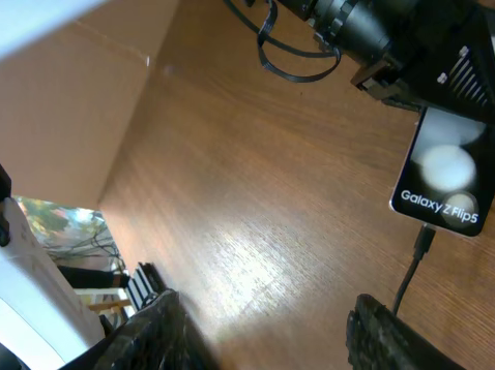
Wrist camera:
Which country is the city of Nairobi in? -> Nairobi is in Kenya.
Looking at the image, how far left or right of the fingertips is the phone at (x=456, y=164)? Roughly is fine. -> Laterally, the phone at (x=456, y=164) lies away from the gripper tips by 13 centimeters to the right.
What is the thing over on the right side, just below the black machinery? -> It looks like a dark phone with "Galaxy Z Flip5" written on it.
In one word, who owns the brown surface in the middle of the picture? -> Unknown
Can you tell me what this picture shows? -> A brown wood-look surface with a dark phone-like device and a black cable on the right, black robotic parts at the top and bottom edges, and a blurry white object on the left.
